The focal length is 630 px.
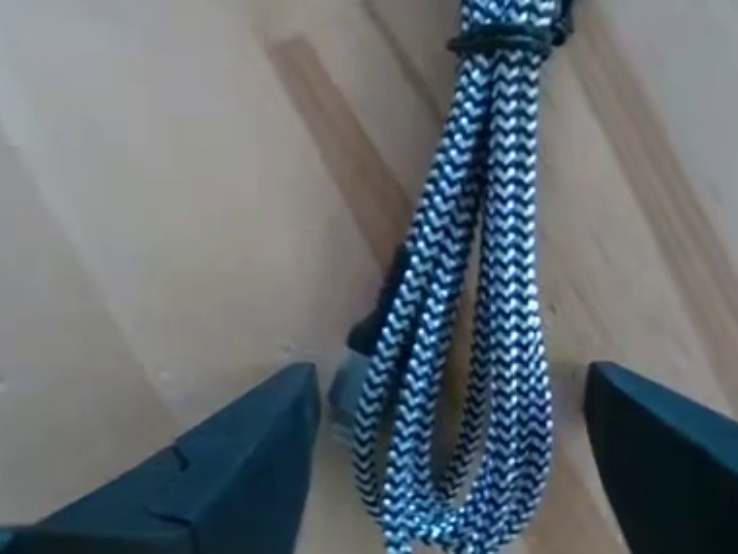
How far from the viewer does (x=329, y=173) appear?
0.299 ft

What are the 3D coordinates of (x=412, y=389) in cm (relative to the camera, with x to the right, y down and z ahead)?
(0.6, 1.6, 8.8)

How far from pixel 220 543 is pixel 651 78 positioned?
0.083 meters

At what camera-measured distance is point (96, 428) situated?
97 millimetres

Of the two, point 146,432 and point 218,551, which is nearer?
point 218,551

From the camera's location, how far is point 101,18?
88 mm

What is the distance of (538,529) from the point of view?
101mm

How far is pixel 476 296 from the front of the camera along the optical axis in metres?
0.088

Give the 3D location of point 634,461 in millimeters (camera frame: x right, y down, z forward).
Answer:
(37, 26, 85)

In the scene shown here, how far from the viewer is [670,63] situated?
0.089 metres

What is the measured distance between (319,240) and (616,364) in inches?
1.96

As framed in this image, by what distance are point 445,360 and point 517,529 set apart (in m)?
0.027

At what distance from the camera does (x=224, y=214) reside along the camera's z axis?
0.303ft

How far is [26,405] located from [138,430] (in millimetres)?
17

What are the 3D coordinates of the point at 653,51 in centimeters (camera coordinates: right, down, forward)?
(4.1, -3.3, 8.8)

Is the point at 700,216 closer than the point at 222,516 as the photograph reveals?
No

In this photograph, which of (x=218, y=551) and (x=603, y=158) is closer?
(x=218, y=551)

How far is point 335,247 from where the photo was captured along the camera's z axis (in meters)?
0.093

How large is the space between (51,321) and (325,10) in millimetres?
60

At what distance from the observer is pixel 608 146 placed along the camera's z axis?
0.091 m

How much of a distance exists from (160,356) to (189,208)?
0.023 meters
